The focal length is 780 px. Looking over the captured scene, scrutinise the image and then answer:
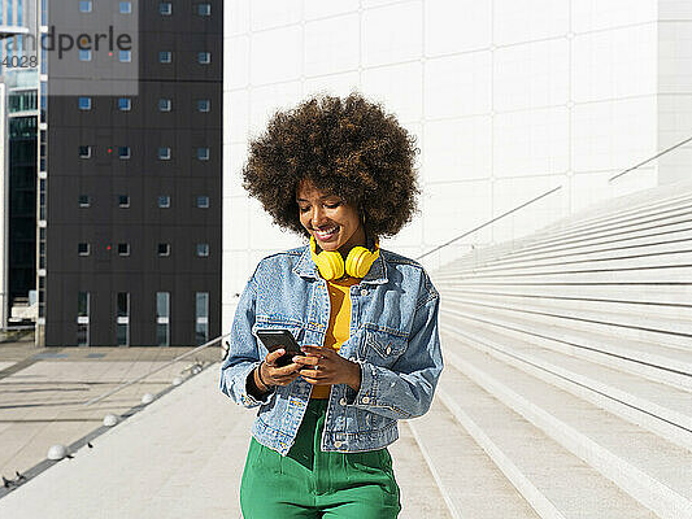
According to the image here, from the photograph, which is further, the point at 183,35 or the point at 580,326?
the point at 183,35

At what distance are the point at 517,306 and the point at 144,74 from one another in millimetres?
25719

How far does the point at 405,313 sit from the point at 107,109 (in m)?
33.6

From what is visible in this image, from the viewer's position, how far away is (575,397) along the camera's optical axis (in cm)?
597

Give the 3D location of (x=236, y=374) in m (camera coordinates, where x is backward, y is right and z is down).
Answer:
(-2.02, -0.28, 0.30)

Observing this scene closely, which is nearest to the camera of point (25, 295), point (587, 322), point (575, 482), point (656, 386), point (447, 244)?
point (575, 482)

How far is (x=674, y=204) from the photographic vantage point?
39.3 ft

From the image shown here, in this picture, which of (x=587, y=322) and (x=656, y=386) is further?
(x=587, y=322)

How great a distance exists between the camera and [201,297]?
110 feet

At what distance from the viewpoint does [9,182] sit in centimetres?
4674

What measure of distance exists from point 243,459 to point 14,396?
14473mm

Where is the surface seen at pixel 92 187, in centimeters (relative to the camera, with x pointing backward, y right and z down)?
(-3331, -1088, -310)

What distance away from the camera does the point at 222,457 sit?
724cm

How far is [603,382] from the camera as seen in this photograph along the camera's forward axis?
218 inches

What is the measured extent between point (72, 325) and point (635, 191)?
2448 centimetres

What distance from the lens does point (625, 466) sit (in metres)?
4.02

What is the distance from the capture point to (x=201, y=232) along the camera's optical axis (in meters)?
33.4

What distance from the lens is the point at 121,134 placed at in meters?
33.3

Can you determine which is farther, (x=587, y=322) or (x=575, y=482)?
(x=587, y=322)

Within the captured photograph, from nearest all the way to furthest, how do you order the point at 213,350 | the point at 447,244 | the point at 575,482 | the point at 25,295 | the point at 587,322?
1. the point at 575,482
2. the point at 587,322
3. the point at 447,244
4. the point at 213,350
5. the point at 25,295

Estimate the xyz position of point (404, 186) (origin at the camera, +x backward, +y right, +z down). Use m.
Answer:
(-2.25, 0.17, -0.21)

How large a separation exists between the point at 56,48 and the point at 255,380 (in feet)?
116

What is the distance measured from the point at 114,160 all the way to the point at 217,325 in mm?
8314
